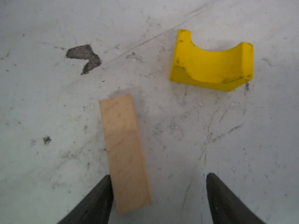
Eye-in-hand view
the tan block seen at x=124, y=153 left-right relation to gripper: left
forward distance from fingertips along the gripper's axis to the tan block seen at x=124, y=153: 5 millimetres
